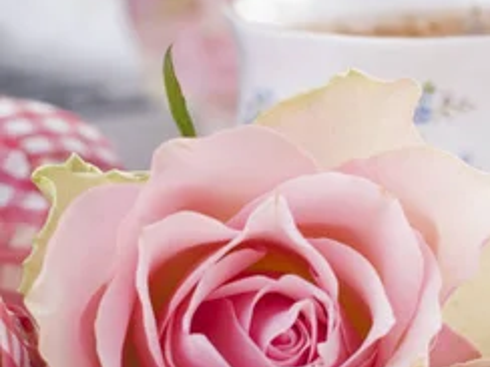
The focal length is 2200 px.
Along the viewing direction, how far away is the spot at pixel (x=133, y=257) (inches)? 13.8
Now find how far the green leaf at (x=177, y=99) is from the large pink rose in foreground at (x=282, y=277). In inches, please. 2.4
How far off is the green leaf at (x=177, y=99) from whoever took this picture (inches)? 15.9
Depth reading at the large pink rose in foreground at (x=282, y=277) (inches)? 14.1
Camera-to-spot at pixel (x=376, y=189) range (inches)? 13.9
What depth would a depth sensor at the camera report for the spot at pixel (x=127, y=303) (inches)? 13.8
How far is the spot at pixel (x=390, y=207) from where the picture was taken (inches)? 13.9
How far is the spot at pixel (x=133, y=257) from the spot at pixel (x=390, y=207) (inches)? 1.6
